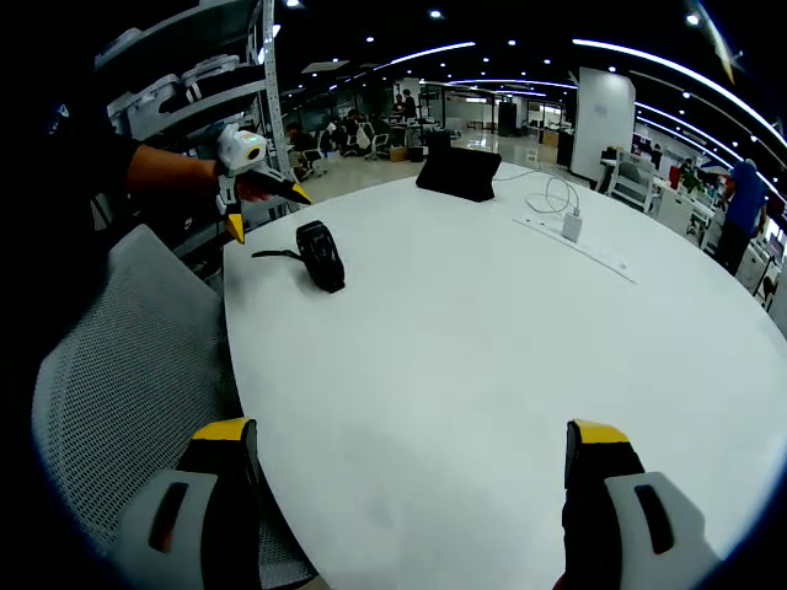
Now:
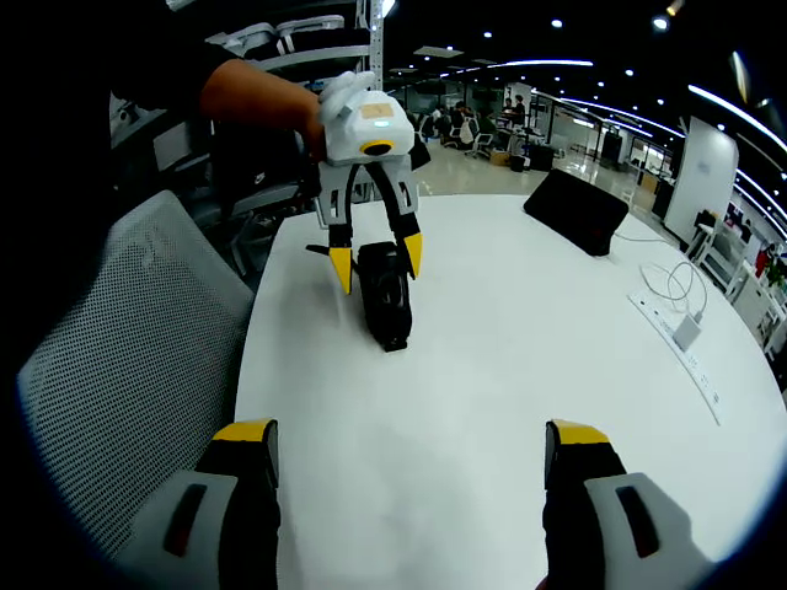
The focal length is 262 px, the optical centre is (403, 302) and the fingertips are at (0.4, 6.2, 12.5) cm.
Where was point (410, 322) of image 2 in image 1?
[343, 272]
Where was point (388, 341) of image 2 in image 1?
[328, 288]
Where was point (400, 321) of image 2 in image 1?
[336, 270]
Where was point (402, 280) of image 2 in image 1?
[330, 240]
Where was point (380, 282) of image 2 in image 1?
[315, 243]
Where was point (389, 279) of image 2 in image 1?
[321, 239]
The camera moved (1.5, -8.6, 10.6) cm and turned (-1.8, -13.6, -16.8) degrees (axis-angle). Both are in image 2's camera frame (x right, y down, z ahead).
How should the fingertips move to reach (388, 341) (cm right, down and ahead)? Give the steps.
In image 1: (328, 288)
Lens distortion: small
With the camera's turn undone = (328, 288) rotated by (1.8, 13.6, 16.8) degrees = (399, 269)
Parallax in y = 269 - 341 = -72 px
Pixels from centre = 269 - 302 = -33 px
Depth = (focal length * move down - pixels from centre * move ahead) / parallax = (262 * (-8.6) - (-33) * 10.6) / (-72) = (-2253.2 - (-349.8)) / (-72) = -1903.4 / (-72) = 26.4 cm
Right of the camera = (x - centre x) * depth / focal length = (388 - 403) * 26.4 / 262 = -1.5 cm
Down from the camera = (y - centre y) * depth / focal length = (341 - 302) * 26.4 / 262 = 3.9 cm
From the fingertips = (right, down, depth) - fingertips = (-1.5, 3.9, 26.4) - (0.4, 6.2, 12.5) = (-1.9, -2.3, 13.9) cm
Is that point where the fingertips would close? no
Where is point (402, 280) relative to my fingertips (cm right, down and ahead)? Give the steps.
In image 1: (330, 240)
Lens distortion: too large to triangulate
Depth by eye: about 24.3 cm
Right of the camera = (x - centre x) * depth / focal length = (402 - 403) * 24.3 / 262 = -0.1 cm
Down from the camera = (y - centre y) * depth / focal length = (280 - 302) * 24.3 / 262 = -2.0 cm
From the fingertips = (right, down, depth) - fingertips = (-0.1, -2.0, 24.3) - (0.4, 6.2, 12.5) = (-0.5, -8.2, 11.8) cm
Is that point where the fingertips would close? no
